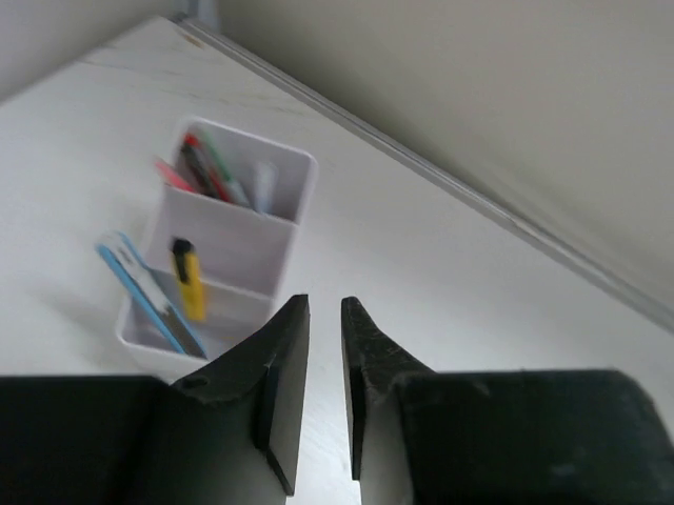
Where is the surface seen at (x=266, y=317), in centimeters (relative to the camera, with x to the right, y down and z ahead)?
(-5.2, 4.2, 29.3)

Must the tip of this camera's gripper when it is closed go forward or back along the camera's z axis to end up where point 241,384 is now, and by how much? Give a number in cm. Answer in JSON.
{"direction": "back", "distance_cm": 7.9}

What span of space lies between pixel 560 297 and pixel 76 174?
53.3cm

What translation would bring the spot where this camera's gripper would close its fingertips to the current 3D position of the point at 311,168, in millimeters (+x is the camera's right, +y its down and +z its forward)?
(-15, -81, 147)

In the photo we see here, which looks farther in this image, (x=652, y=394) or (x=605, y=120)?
(x=652, y=394)

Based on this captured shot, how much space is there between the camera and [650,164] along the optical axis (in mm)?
410

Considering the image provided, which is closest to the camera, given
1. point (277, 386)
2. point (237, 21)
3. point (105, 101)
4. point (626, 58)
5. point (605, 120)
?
point (277, 386)

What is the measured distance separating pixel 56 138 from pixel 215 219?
23.5cm

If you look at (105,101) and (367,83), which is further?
(367,83)

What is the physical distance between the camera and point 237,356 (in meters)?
0.090

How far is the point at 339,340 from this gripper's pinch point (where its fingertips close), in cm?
24.0

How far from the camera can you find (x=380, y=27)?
0.458 metres

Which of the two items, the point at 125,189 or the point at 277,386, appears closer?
the point at 277,386

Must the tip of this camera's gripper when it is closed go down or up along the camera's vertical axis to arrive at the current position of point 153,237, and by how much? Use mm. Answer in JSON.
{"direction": "up", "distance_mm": 30}

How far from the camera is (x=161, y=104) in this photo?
0.452 meters

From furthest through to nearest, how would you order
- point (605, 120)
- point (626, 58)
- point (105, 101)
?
point (105, 101) → point (605, 120) → point (626, 58)

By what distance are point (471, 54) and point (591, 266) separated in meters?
0.304

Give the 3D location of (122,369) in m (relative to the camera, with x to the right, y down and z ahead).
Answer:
(-0.170, 0.087, 0.320)

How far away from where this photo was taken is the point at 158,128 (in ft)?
1.429

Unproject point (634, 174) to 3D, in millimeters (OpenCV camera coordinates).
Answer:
(307, -88, 425)

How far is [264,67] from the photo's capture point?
53.7 cm

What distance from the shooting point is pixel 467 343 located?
418 millimetres

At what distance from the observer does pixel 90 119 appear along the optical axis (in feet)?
1.370

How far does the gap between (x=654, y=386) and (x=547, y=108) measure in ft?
1.091

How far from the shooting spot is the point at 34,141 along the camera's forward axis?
38.9 centimetres

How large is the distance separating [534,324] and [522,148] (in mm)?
199

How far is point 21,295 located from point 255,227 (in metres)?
0.203
